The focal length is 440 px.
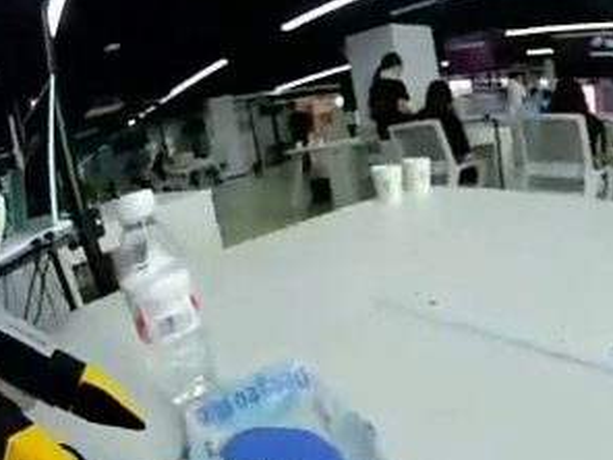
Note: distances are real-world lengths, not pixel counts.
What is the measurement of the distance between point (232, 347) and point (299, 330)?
0.071m

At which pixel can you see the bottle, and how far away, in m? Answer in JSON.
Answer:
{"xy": [160, 309], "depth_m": 0.318}

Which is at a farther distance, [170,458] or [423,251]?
[423,251]

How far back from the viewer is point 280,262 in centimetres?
69.2

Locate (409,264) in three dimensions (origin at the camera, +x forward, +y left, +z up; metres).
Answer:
(0.571, -0.136, -0.044)

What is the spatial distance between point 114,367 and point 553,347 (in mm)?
442

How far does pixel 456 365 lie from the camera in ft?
1.043

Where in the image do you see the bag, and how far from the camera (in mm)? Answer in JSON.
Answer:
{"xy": [278, 434], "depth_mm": 260}

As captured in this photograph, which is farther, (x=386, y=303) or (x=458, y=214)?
(x=458, y=214)

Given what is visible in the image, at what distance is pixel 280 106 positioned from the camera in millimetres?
5722

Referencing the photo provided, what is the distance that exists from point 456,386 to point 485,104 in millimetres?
3461

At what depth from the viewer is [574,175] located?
7.033ft

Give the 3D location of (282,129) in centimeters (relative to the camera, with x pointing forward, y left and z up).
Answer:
(569.2, 32.1, 133.8)

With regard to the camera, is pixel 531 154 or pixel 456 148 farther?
pixel 456 148

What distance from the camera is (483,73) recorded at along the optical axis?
316.7cm

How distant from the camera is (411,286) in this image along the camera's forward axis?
1.626 feet

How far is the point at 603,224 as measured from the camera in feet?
1.966

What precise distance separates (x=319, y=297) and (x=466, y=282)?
6.85 inches

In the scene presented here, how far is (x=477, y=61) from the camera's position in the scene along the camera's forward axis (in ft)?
10.349
